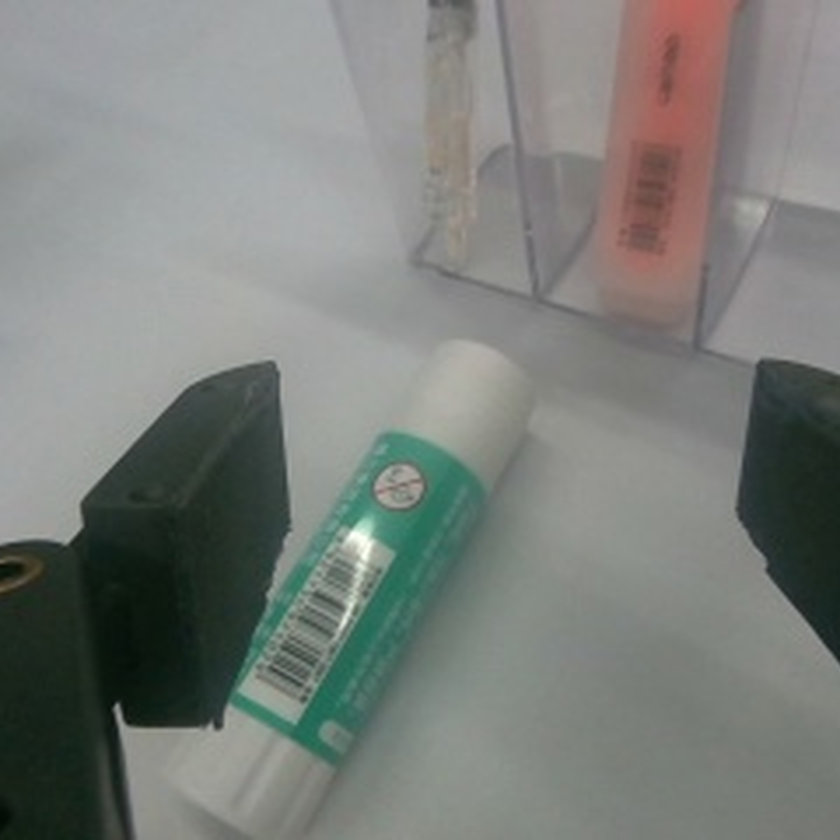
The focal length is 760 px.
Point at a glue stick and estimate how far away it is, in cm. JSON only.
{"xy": [253, 771], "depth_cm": 11.7}
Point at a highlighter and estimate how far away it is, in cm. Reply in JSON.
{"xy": [670, 236], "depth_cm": 15.5}
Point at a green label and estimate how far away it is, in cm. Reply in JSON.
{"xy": [355, 593], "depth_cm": 13.1}
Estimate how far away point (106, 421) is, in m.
0.196
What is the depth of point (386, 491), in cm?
14.0
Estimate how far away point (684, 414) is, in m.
0.170
